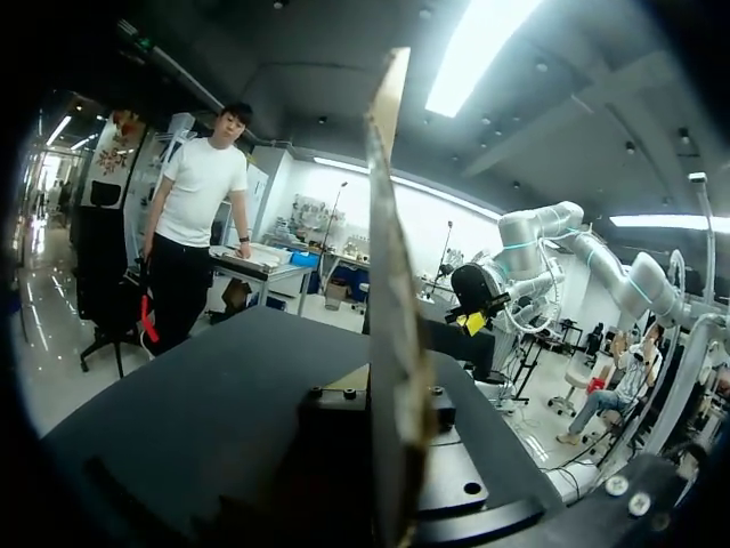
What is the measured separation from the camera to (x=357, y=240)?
4.614 meters

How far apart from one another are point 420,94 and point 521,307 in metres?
2.884

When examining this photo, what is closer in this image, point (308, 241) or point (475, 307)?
point (475, 307)

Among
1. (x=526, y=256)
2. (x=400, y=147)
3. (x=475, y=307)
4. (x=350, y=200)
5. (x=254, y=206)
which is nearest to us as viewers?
(x=475, y=307)

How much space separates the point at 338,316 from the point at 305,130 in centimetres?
360.6

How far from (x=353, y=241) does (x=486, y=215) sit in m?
2.824

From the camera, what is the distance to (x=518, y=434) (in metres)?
1.366

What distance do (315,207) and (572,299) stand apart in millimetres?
5959

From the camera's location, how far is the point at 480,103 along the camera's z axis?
86.76 inches

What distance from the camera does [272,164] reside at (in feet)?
12.357

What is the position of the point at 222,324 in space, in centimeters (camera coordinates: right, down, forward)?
(-38.3, 10.6, 50.7)

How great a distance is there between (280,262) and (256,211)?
115.07 inches

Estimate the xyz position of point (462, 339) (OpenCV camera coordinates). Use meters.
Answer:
(0.473, 0.313, 1.229)

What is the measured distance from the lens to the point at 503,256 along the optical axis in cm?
56.1

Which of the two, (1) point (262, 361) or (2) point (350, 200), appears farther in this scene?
(2) point (350, 200)

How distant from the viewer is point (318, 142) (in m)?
3.959

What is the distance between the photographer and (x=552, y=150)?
95.58 inches

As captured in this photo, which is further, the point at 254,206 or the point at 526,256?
the point at 254,206

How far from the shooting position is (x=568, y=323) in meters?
4.014

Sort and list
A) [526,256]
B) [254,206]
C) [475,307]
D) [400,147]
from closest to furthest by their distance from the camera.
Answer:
1. [475,307]
2. [526,256]
3. [254,206]
4. [400,147]

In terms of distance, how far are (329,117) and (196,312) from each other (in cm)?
404.9

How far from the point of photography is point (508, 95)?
1.811 metres

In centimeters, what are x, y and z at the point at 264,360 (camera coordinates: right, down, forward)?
(-23.0, 16.0, 43.8)
